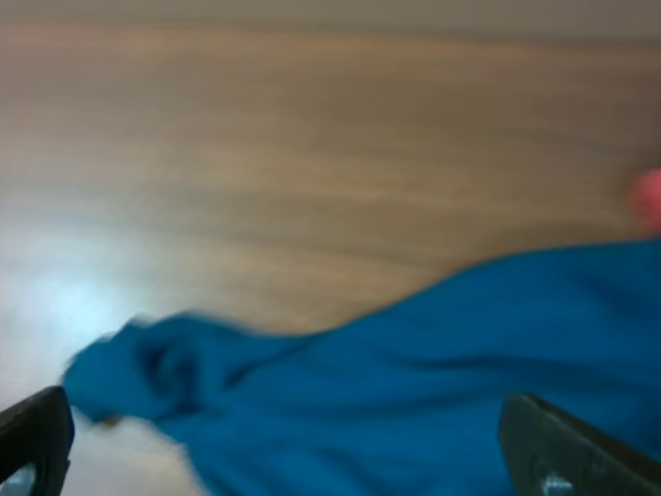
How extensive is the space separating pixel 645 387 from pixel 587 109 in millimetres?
232

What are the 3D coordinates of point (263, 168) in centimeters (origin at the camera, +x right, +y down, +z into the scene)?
(-6.0, -7.0, 39.1)

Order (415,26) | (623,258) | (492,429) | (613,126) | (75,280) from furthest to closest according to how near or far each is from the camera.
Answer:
(415,26) → (613,126) → (75,280) → (623,258) → (492,429)

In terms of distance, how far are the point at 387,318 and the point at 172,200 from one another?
0.692 feet

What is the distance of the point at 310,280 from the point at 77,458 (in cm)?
21.6

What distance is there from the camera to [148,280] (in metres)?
0.358

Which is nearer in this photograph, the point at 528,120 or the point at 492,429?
the point at 492,429

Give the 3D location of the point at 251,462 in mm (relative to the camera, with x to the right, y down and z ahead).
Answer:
(-53, 144, 295)

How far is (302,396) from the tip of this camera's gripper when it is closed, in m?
0.210

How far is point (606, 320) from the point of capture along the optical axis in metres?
0.306

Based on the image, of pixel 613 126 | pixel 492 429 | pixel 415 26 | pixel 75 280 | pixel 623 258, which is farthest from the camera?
pixel 415 26

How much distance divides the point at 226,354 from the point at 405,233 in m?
0.168

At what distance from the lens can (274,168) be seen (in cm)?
39.1

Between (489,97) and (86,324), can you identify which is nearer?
(86,324)

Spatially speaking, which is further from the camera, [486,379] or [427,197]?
[427,197]

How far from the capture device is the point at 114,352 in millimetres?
304

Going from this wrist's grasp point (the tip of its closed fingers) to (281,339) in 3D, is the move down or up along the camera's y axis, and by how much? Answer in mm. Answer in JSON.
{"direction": "down", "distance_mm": 32}

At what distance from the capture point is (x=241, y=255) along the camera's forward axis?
0.363 metres

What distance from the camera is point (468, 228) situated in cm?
36.5

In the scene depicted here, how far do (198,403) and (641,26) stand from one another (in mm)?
469

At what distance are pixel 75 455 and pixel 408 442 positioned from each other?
23.9 cm

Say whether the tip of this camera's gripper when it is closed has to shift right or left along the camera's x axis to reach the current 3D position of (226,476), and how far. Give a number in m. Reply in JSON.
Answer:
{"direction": "left", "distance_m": 0.062}

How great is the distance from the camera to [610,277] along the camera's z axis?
0.319 metres

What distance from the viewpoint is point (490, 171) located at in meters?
0.382

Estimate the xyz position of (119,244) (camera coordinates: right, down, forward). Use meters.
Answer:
(-0.182, -0.003, 0.371)

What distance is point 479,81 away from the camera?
415mm

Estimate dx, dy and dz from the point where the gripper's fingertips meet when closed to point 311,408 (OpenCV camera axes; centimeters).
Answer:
(-0.5, 7.0, 19.6)
